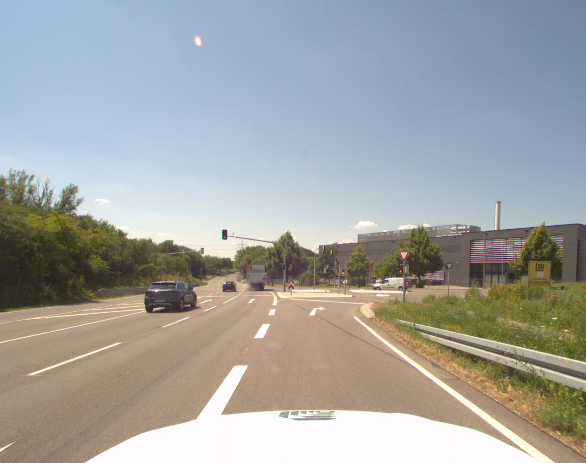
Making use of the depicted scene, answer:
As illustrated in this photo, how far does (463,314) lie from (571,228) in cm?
6190

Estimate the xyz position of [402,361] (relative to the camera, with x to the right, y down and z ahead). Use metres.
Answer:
(1.98, 2.32, 5.91)

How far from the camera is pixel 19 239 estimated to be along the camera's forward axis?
1061 inches

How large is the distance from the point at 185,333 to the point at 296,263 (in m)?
58.7

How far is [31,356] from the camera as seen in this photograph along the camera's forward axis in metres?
6.95

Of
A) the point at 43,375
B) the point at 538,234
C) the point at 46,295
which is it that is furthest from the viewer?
the point at 538,234

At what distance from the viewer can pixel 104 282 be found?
3762 centimetres

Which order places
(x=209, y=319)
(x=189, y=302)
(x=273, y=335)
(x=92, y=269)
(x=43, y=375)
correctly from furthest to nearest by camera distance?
1. (x=92, y=269)
2. (x=189, y=302)
3. (x=209, y=319)
4. (x=273, y=335)
5. (x=43, y=375)

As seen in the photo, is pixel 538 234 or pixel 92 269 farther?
pixel 538 234

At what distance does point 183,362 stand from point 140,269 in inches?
1969

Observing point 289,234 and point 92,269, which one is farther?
point 289,234

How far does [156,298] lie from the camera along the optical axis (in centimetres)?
1574

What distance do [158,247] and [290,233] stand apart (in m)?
26.7

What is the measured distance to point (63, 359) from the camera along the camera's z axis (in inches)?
265

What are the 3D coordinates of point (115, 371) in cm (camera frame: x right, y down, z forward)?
(-303, 236, 571)

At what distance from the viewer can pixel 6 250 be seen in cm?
2466

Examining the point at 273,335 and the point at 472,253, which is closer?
the point at 273,335

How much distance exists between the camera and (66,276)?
31997 mm

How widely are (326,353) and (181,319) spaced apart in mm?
8447

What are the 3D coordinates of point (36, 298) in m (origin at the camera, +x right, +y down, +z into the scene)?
(-18.36, 4.80, 24.77)

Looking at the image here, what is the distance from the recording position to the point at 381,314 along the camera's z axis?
12607mm

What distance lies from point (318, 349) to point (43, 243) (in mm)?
26523

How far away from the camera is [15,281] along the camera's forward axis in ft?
83.5
